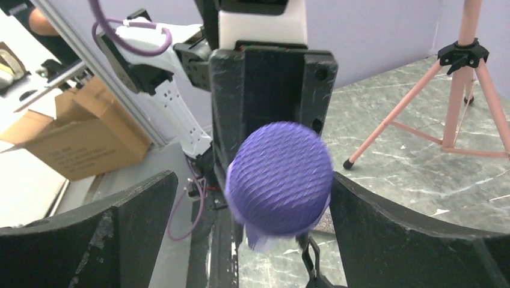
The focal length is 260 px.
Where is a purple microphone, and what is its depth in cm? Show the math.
Position in the image: (280, 168)
Edge pixels: (256, 130), (302, 232)
Apparent size = √((302 − 256)² + (232 − 130)²) = 112 px
Actual size ≈ 4.8 cm
Distance from the camera = focal length × actual size ÷ apparent size = 260 × 4.8 ÷ 112 = 11.1 cm
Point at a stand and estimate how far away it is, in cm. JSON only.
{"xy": [462, 55], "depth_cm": 38.5}
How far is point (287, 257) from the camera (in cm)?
53.3
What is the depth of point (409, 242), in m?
0.07
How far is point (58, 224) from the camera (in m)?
0.07
